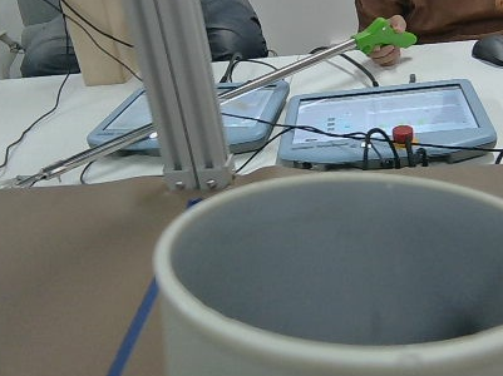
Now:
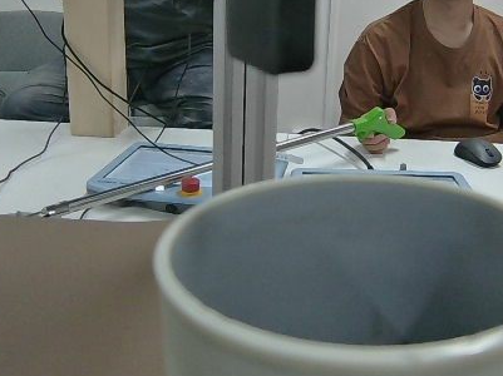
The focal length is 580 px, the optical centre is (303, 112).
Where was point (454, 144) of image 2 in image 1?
[472, 44]
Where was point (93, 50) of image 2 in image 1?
[86, 0]
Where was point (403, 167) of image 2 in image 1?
[412, 78]
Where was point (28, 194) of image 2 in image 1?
[40, 153]
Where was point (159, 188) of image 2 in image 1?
[153, 135]
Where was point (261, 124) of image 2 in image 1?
[191, 76]
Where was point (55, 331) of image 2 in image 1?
[0, 311]
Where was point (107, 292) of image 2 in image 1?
[57, 264]
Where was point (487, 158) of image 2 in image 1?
out of view
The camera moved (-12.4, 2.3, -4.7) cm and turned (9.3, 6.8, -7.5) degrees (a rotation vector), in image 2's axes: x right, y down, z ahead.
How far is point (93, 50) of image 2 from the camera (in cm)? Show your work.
In image 1: (86, 0)
Lens distortion: small
Without the rotation = (86, 0) rotated by (-9.3, -6.8, 7.5) degrees = (21, 60)
Shift in x = 21 - 93 = -72 px
Pixels from centre = 21 - 303 = -282 px
Depth = (focal length * move right - pixels from centre * move ahead) / shift = (580 * (-12.4) - (-282) * (-4.7)) / (-72) = (-7192 - 1325.4) / (-72) = -8517.4 / (-72) = 118.3 cm
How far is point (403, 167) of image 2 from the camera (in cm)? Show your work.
In image 1: (412, 78)
Lens distortion: small
Without the rotation = (412, 78) rotated by (-9.3, -6.8, 7.5) degrees = (340, 182)
Shift in x = 340 - 403 = -63 px
Pixels from centre = 340 - 303 = 37 px
Depth = (focal length * move right - pixels from centre * move ahead) / shift = (580 * (-12.4) - 37 * (-4.7)) / (-63) = (-7192 - (-173.9)) / (-63) = -7018.1 / (-63) = 111.4 cm
